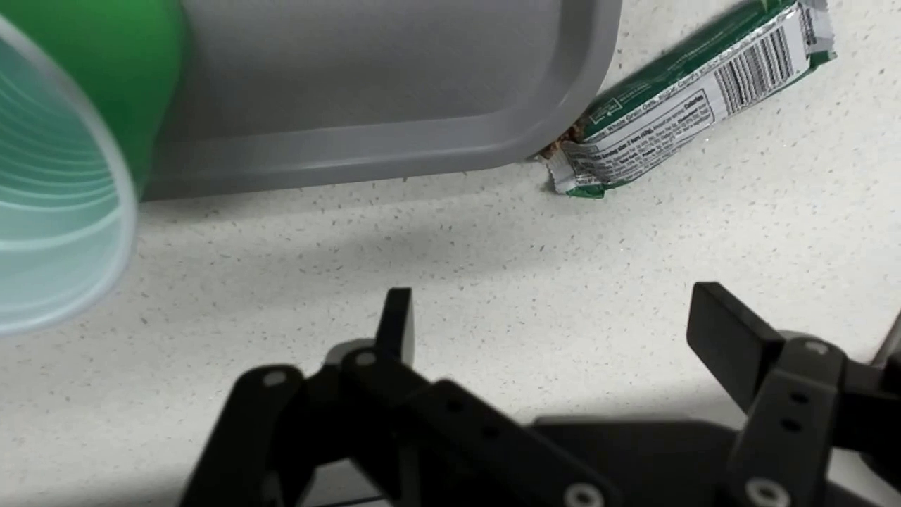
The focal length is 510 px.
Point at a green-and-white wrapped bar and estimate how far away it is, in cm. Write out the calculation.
Position in the image: (683, 105)
Opposite edges: (663, 54), (708, 127)
Apparent span = sqrt((708 - 663)^2 + (127 - 54)^2) = 86 px
Real span: about 3.9 cm
Depth = focal length * real span / apparent span = 510 * 3.9 / 86 = 23.1 cm
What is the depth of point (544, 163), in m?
0.263
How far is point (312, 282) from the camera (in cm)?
28.7
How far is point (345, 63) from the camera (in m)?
0.217
